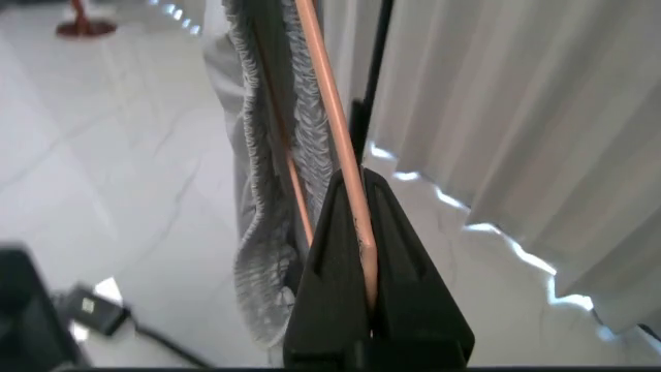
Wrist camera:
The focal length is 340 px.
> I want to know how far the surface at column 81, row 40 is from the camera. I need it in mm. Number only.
2320
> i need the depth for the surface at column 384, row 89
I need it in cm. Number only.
152.0
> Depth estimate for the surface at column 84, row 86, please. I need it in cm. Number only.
194.6
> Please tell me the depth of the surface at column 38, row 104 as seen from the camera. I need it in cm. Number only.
177.3
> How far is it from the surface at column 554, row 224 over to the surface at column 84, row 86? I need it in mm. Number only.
2487
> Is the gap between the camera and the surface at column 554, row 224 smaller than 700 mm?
No.
